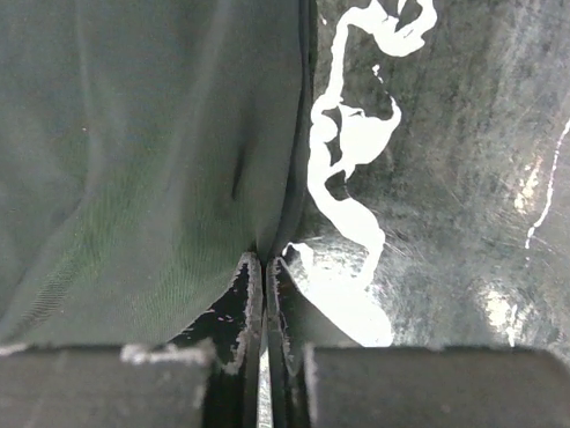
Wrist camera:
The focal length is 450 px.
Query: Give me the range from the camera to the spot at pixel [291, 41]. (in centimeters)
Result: Close to 11.2 cm.
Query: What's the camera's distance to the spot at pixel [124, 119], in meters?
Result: 0.133 m from the camera.
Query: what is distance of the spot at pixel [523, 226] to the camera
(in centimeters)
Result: 13.0 cm.
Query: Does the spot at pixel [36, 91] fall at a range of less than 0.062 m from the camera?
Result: No
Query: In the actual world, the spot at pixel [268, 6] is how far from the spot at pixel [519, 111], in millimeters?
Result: ~67 mm
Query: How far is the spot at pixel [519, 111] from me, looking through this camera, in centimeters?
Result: The camera is 11.3 cm from the spot at pixel [519, 111].
